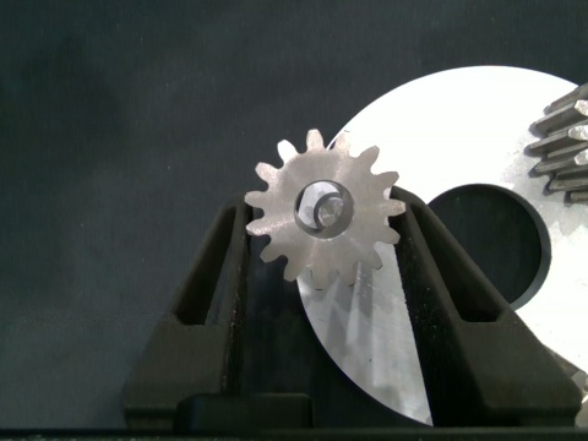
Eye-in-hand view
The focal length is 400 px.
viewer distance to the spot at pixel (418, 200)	10.8 cm.
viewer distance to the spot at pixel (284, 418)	5.9 cm.
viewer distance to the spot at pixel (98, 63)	17.5 cm.
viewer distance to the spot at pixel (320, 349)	16.4 cm.
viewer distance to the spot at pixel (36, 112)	18.0 cm.
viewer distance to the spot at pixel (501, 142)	14.4 cm.
